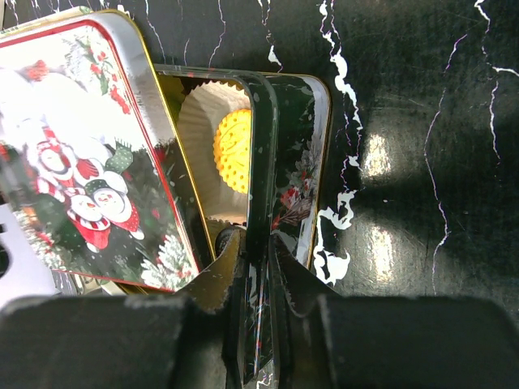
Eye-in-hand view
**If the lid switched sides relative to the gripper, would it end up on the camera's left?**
no

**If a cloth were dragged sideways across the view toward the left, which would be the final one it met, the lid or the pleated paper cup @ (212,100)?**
the lid

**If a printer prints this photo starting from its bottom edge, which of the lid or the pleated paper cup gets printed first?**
the lid

